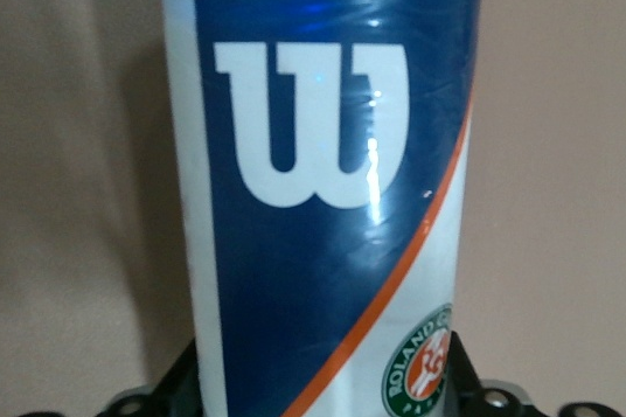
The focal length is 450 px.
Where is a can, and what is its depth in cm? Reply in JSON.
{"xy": [321, 29], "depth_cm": 7.9}
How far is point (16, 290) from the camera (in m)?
0.157
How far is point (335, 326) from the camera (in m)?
0.095
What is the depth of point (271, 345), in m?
0.097
